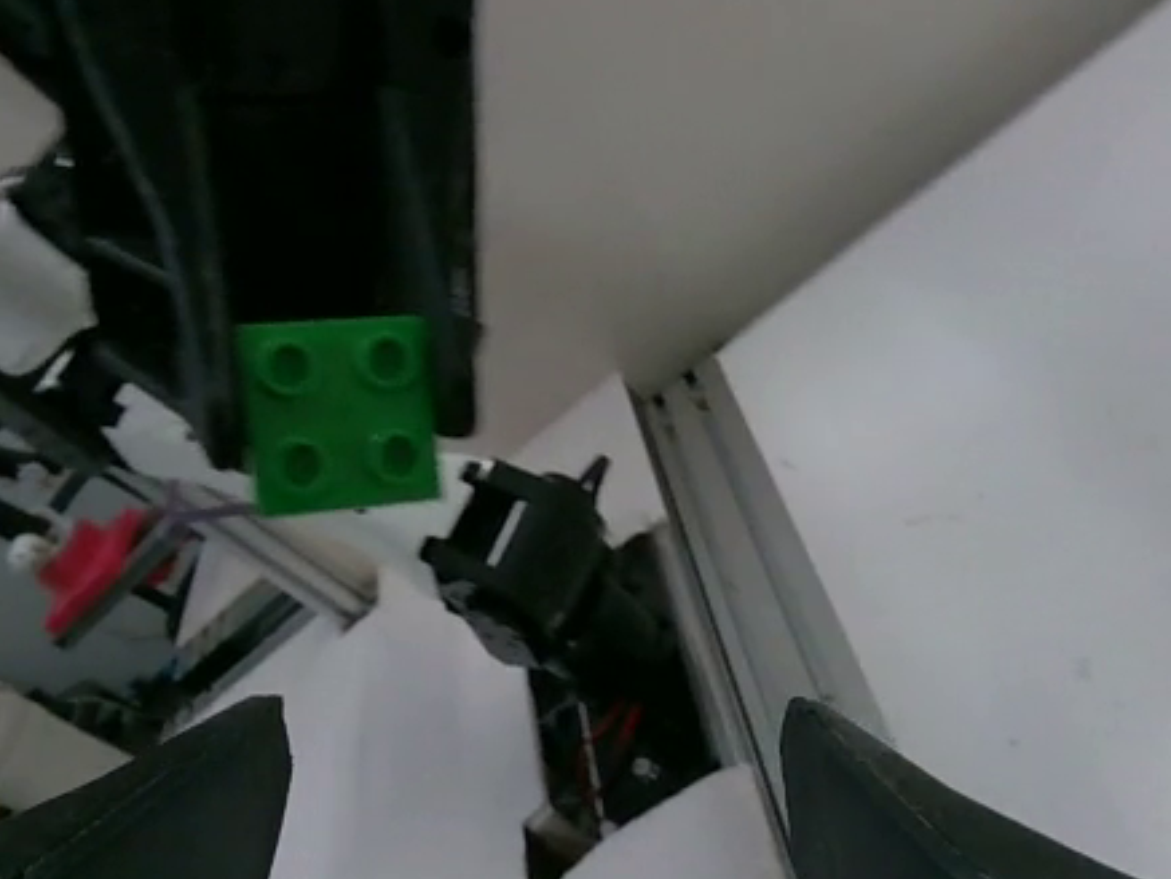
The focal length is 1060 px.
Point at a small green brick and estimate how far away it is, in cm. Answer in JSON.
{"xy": [338, 392], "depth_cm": 17.8}
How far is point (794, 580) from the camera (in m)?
0.576
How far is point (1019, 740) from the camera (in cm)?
42.9
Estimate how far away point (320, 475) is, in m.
0.178
